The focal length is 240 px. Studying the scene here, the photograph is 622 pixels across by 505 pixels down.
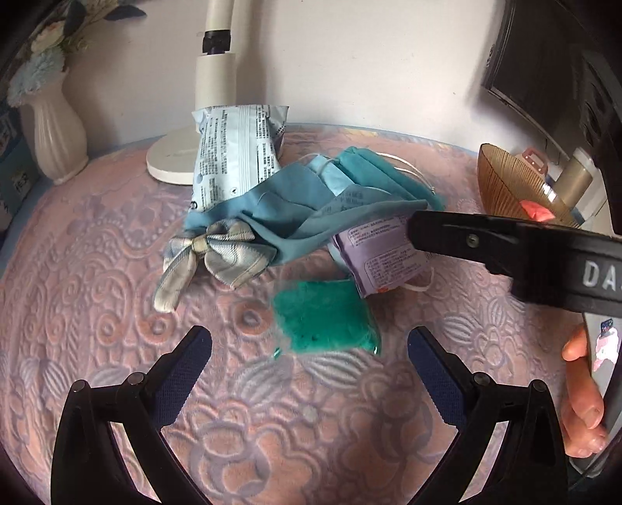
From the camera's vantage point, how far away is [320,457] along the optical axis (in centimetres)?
9.2

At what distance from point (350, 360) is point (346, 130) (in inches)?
12.13

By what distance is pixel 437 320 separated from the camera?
14.8 cm

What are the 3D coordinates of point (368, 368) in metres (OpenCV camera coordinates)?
(0.035, 0.063, 0.124)

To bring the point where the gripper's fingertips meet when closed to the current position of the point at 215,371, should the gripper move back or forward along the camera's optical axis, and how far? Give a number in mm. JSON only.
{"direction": "back", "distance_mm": 18}

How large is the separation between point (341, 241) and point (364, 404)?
9.3 centimetres

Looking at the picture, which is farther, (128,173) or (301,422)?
(128,173)

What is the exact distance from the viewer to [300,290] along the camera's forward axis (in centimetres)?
12.2

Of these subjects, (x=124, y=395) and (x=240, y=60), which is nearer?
(x=124, y=395)

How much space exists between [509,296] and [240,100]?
16.08 inches

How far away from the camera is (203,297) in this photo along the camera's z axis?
137 mm

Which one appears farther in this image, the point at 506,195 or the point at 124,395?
the point at 506,195

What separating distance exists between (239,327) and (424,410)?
12.3 centimetres

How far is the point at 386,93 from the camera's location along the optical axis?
0.30 m

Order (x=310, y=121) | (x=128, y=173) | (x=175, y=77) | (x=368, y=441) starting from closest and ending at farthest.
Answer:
(x=368, y=441)
(x=128, y=173)
(x=175, y=77)
(x=310, y=121)

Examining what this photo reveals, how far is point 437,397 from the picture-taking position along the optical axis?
2.78 inches

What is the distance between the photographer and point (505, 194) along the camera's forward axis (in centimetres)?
15.2

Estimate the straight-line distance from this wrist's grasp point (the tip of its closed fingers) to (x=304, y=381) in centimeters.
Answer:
3.4

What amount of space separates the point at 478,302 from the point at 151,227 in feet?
0.90

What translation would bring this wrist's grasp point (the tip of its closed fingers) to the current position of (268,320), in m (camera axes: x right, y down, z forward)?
(-0.023, 0.001, 0.005)

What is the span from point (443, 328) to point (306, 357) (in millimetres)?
99

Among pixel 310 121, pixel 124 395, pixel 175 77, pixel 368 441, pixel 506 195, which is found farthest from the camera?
pixel 310 121

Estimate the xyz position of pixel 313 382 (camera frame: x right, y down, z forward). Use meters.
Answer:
(0.003, 0.066, 0.117)

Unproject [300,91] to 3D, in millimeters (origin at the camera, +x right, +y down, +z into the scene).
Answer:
(-11, -244, 286)

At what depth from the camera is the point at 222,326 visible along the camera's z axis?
12.8cm

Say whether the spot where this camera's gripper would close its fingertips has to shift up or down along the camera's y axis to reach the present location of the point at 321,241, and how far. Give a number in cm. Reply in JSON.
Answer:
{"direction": "up", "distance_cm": 4.4}

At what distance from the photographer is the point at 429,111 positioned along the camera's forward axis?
0.34 metres
